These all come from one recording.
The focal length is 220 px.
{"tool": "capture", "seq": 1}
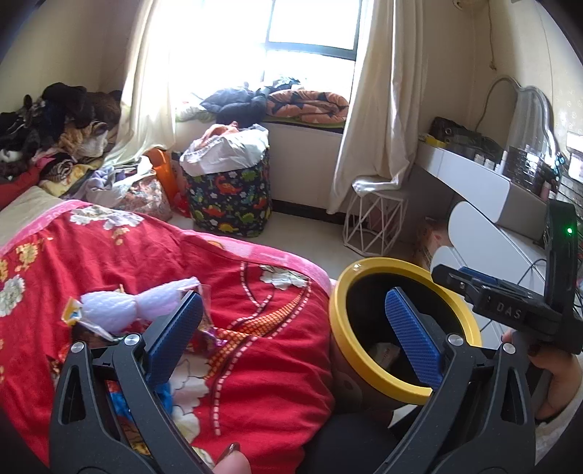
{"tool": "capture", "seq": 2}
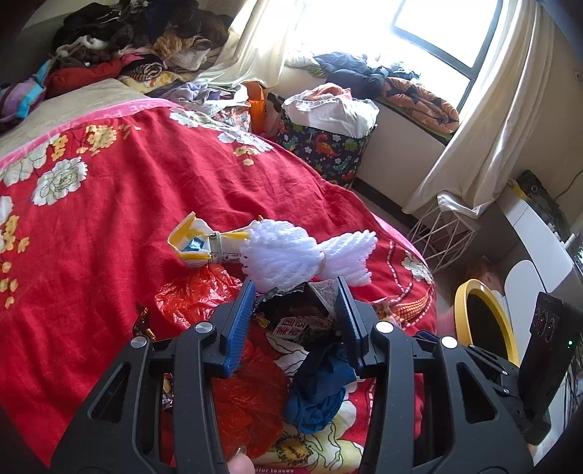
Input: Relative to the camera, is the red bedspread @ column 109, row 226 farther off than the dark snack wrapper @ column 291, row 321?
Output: Yes
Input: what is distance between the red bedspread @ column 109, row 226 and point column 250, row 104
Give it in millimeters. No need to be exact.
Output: Approx. 1359 mm
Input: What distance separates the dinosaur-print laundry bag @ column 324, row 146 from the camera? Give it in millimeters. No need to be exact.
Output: Approx. 1049 mm
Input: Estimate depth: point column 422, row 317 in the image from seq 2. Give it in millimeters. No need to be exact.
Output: Approx. 248 mm
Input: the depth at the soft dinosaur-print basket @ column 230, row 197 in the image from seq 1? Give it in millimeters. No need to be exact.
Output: Approx. 1151 mm
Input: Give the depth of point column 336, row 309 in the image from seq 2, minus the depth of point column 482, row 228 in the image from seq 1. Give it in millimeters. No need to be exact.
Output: -406 mm
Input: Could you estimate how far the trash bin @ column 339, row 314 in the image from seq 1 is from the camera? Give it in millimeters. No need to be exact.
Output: Approx. 252 mm
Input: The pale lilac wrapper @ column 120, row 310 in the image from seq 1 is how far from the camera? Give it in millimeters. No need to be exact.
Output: Approx. 174 mm
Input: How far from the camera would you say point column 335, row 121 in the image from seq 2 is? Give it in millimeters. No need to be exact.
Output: Approx. 956 mm
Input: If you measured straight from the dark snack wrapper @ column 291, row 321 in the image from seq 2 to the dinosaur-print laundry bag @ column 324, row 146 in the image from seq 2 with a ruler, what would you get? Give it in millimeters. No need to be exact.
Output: Approx. 1054 mm
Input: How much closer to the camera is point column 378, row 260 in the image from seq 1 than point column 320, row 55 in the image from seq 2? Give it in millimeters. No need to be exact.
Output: 906 mm
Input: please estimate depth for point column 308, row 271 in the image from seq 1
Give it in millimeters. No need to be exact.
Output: Approx. 403 mm
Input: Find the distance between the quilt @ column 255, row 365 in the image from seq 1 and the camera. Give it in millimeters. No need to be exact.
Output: Approx. 214 mm
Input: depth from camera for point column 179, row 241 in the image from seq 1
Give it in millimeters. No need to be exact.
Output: Approx. 370 mm
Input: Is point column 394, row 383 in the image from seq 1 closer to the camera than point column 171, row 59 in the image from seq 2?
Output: Yes
